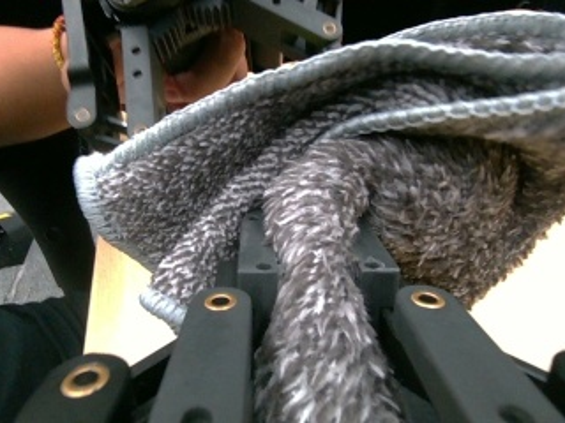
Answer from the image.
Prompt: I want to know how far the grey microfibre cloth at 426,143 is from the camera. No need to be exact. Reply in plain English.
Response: Looks like 9 cm.

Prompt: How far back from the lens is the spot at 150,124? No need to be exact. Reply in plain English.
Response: The depth is 13 cm.

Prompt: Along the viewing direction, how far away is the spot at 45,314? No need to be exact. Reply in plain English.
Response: About 30 cm from the camera.

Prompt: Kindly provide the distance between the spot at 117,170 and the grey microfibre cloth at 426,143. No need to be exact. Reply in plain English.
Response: Just about 7 cm.

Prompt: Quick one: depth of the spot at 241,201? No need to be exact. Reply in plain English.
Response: Maybe 9 cm.

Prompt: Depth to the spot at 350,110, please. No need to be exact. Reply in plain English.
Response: It's 9 cm away.

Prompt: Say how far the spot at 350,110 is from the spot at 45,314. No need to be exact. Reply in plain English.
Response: It's about 32 cm.

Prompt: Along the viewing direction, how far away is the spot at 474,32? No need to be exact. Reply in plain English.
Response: The camera is 9 cm from the spot at 474,32.

